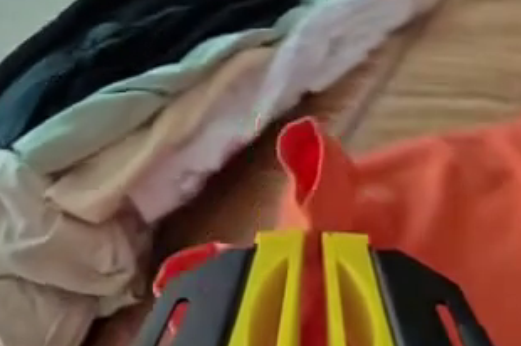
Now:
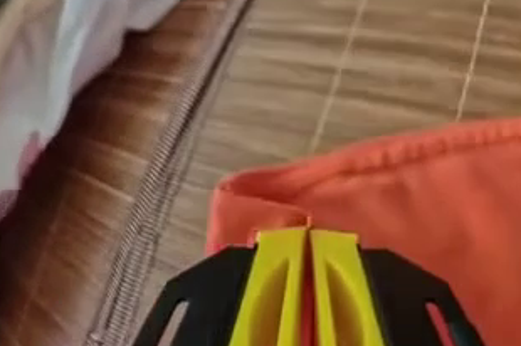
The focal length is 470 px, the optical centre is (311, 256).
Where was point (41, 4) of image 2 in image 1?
[252, 64]
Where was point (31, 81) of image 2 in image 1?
[236, 108]
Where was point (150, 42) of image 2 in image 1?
[318, 100]
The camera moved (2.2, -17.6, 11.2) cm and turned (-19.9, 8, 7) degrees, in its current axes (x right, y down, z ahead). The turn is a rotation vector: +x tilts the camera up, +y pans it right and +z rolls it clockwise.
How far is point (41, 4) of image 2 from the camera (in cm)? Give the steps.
In image 1: (252, 64)
Lens distortion: too large to triangulate
Estimated depth ≈ 25.1 cm
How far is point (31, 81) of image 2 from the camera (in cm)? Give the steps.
In image 1: (236, 108)
Lens distortion: too large to triangulate
Estimated depth ≈ 26.7 cm
